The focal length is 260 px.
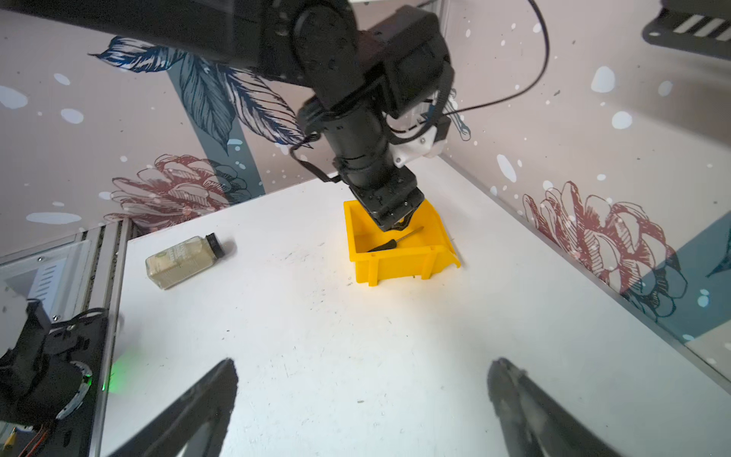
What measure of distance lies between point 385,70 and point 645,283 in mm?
512

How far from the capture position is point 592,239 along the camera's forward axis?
0.452 m

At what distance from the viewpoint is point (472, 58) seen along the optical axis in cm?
54.6

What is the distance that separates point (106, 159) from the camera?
0.461m

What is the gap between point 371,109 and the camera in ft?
0.762

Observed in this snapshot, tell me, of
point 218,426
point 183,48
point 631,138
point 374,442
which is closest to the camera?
point 218,426

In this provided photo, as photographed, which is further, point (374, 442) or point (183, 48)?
point (374, 442)

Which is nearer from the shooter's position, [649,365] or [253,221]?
[649,365]

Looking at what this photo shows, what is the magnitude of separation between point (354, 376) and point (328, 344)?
0.178 ft

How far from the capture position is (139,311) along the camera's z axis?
403mm

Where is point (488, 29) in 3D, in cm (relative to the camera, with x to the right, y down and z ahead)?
(24.1, -35.6, 49.7)

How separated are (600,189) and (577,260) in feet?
0.435

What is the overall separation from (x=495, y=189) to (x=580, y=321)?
0.301 metres

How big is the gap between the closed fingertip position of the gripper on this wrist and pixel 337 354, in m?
0.292

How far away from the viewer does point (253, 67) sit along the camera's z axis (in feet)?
0.540

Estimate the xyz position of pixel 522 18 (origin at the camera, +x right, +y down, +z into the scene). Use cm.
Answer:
(27.3, -33.3, 44.1)

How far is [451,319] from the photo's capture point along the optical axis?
0.390 m

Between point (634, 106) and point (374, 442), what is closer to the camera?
point (374, 442)

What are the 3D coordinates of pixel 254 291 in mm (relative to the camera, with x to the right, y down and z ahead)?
(-182, 104, 423)

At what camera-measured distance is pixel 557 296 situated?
1.352 feet

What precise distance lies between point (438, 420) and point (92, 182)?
0.681 m

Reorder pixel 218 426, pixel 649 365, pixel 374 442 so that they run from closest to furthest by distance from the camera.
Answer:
pixel 218 426, pixel 374 442, pixel 649 365

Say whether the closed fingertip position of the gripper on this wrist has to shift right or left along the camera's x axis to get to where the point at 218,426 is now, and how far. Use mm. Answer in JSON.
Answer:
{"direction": "left", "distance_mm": 46}

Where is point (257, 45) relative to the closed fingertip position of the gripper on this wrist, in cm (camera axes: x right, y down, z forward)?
(-6.5, -15.3, 6.3)

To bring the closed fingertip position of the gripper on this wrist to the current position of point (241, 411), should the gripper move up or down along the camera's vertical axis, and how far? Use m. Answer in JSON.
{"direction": "down", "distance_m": 0.166}

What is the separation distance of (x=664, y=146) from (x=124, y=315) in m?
0.815

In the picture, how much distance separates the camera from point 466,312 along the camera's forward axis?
396 mm
